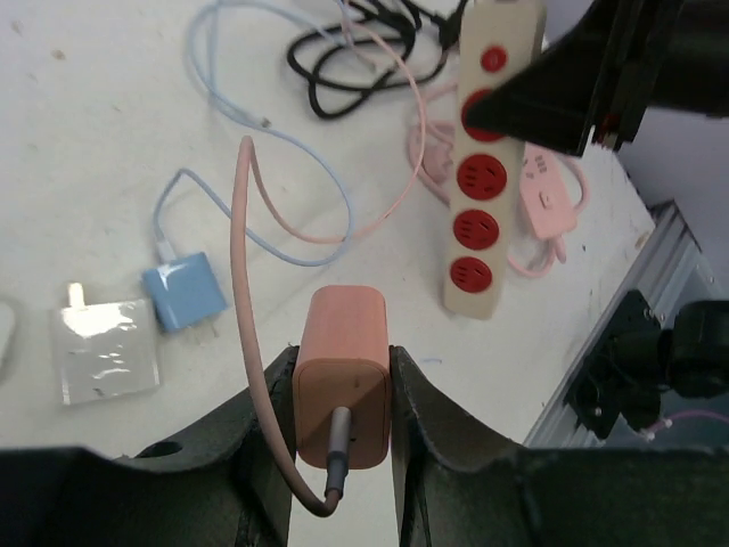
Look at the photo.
Between the surface at <420, 266> and the surface at <301, 433>, the one closer to the camera is the surface at <301, 433>.
In camera coordinates, the surface at <548, 182> has a depth of 452 millimeters.
Taking depth into account, the surface at <273, 147> and the surface at <548, 182> are 276 millimeters apart.
In the depth comparison of the surface at <190, 201> and the surface at <402, 181>, the closer one is the surface at <190, 201>.
